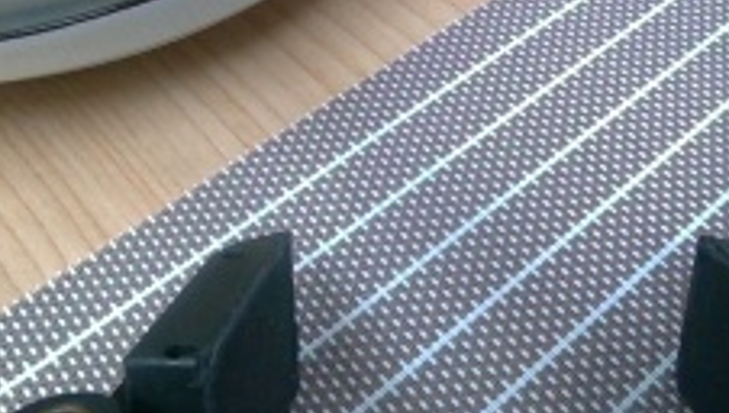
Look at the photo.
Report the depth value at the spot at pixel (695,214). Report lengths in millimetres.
117
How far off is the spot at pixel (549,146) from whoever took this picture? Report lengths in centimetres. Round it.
13
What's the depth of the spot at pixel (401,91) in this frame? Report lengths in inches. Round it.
5
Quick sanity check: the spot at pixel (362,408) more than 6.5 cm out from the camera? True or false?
True
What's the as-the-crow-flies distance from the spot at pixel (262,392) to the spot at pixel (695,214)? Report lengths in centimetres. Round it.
8
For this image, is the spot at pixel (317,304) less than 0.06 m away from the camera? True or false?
False
